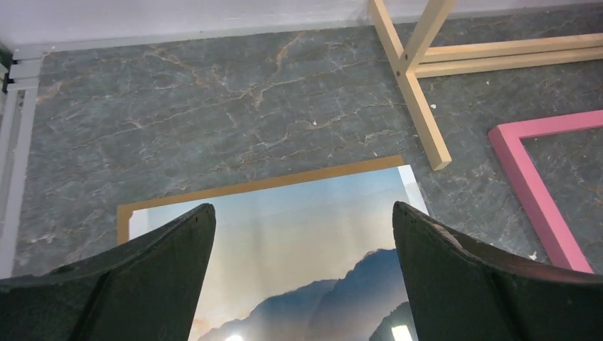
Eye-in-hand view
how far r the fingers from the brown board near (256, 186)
approximately 180 mm
